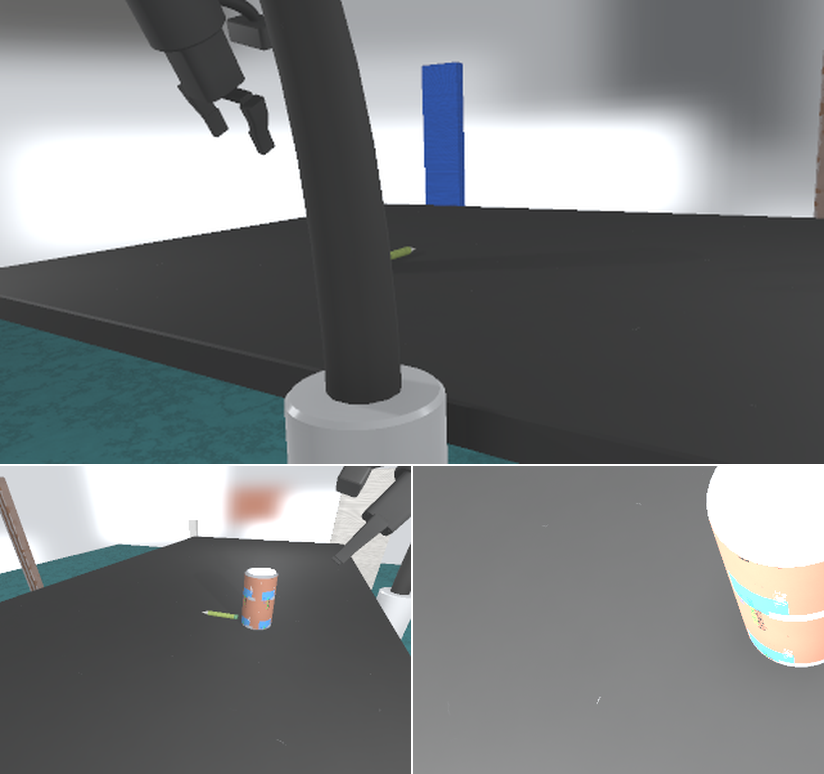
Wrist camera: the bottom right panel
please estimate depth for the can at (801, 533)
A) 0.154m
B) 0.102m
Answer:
A
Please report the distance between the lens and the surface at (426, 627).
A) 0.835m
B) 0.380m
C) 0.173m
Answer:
B
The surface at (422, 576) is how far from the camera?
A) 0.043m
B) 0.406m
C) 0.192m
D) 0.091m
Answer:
B
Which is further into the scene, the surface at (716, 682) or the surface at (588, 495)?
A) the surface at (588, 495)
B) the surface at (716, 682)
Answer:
A
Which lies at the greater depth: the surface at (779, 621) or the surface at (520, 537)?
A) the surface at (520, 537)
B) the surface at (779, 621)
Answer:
A
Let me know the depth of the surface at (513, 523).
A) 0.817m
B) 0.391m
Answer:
B
